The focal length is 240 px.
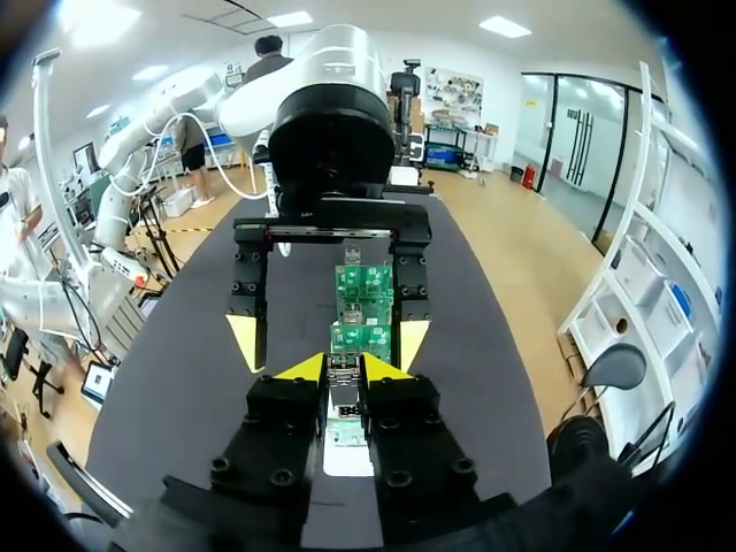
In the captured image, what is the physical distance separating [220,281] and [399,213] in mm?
427

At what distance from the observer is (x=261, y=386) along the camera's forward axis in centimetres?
8.4

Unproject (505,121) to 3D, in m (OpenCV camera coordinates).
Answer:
(2.723, -2.621, 3.105)

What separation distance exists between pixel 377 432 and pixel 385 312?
0.736ft

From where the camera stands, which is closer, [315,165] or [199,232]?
[315,165]

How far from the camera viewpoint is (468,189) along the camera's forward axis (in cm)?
284.5

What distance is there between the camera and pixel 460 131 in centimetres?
315.3

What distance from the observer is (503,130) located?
10.578 ft

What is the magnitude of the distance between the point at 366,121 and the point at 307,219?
0.072 m

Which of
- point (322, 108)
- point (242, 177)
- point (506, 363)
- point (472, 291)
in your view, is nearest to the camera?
point (322, 108)

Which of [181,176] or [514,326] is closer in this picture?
[514,326]

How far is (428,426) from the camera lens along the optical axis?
0.227ft

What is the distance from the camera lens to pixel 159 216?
2.371 metres

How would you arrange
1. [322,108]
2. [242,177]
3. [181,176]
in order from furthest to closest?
[181,176]
[242,177]
[322,108]

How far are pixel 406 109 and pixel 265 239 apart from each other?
2267 mm

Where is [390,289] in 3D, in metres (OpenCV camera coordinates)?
(0.041, 0.023, 0.265)

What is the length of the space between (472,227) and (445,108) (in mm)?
2483

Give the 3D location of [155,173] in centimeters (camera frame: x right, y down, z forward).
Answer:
(-444.0, -214.5, 381.7)

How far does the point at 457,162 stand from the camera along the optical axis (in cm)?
335.7

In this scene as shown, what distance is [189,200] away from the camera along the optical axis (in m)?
2.629

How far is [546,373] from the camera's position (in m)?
0.908

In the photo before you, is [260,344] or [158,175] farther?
[158,175]

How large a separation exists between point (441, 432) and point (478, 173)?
4324 mm
